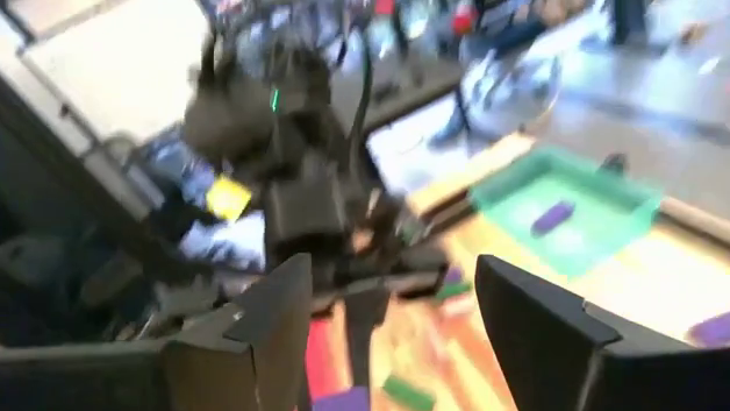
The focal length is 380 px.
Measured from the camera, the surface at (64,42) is 258cm away.
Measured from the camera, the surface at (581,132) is 237cm away.
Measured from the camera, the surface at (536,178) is 76cm away.
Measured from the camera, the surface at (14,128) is 48cm away.
